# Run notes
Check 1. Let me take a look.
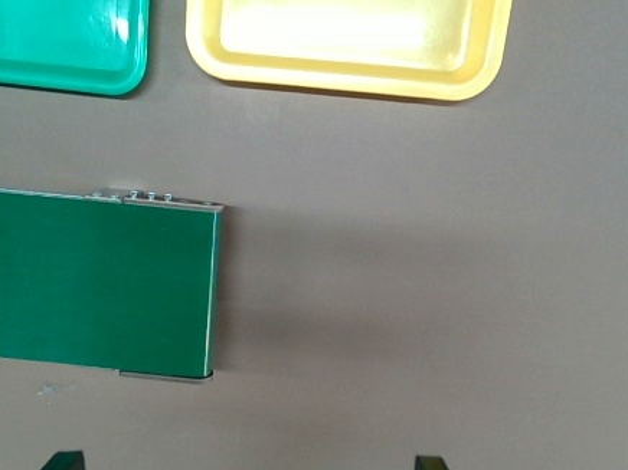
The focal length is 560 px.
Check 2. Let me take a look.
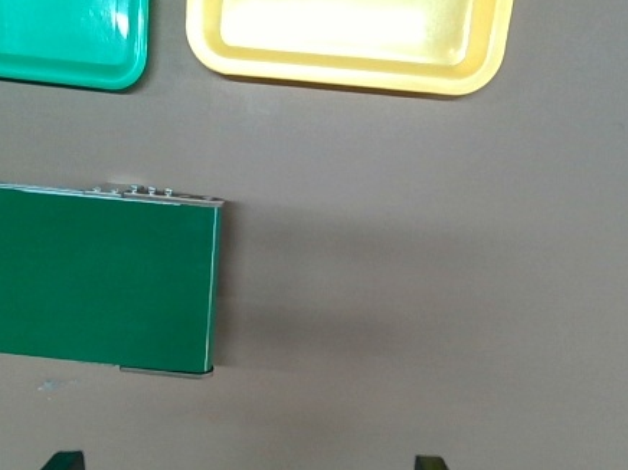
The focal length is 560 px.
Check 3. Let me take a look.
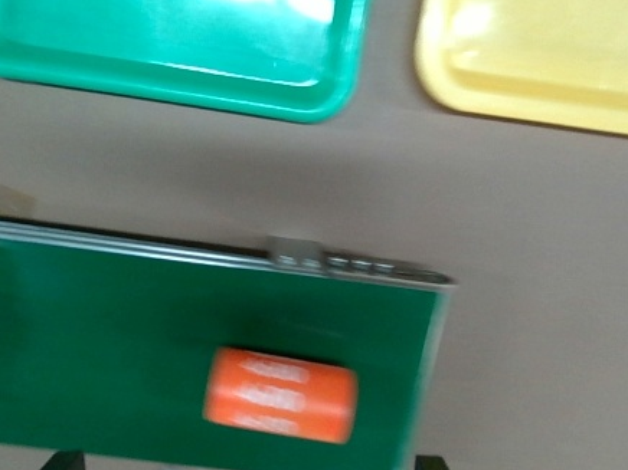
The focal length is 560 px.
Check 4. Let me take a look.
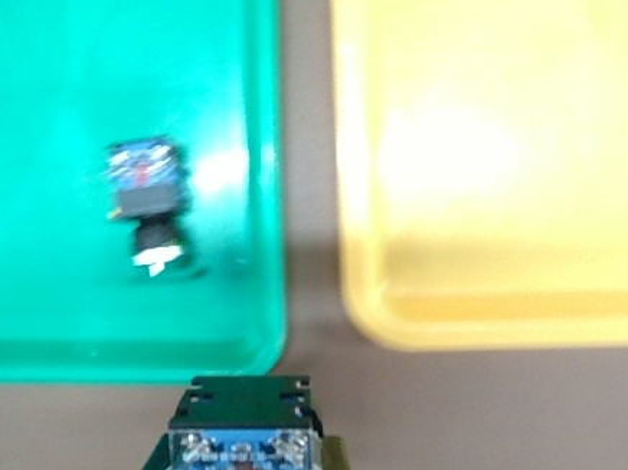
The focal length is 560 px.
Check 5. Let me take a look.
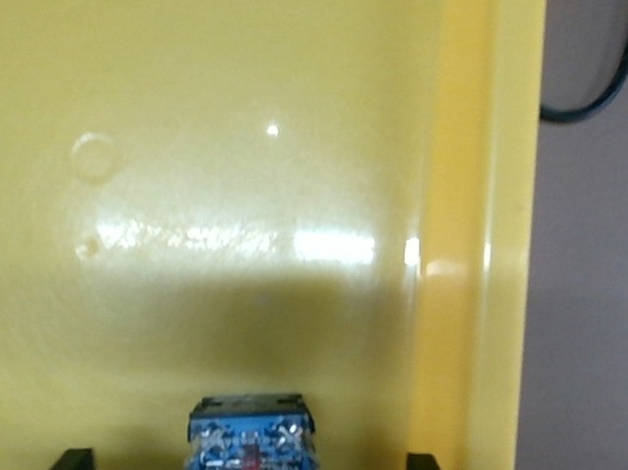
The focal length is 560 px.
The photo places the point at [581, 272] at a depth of 0.187m.
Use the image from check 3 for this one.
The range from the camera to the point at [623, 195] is 0.406m.
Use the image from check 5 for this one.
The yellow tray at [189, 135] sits 0.182m from the camera.
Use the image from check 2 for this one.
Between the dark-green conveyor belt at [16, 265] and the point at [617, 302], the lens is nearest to the dark-green conveyor belt at [16, 265].
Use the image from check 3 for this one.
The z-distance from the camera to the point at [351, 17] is 0.351m.
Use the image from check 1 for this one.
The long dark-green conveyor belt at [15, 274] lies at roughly 0.463m from the camera.
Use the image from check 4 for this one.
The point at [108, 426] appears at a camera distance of 0.335m.
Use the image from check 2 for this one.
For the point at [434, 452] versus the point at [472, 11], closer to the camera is the point at [472, 11].
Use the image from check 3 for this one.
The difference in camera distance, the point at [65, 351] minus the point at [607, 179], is -0.055m.
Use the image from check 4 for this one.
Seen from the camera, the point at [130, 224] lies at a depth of 0.326m.
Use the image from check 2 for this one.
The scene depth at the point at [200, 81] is 0.502m.
